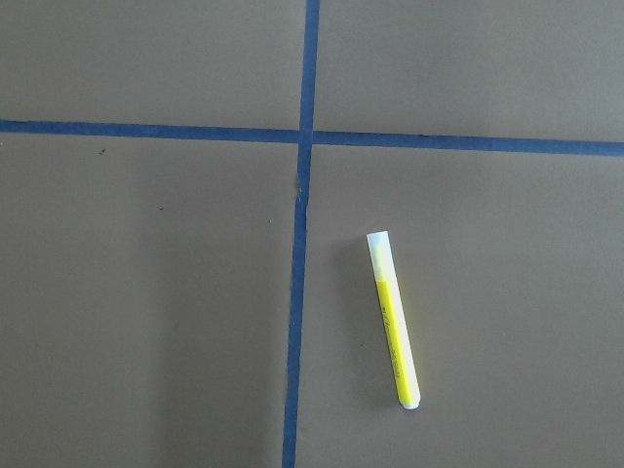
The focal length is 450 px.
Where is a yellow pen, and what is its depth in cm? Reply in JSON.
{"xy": [408, 390], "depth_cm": 33.7}
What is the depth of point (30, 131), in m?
0.358
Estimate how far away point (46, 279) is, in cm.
35.9
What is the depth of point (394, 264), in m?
0.343
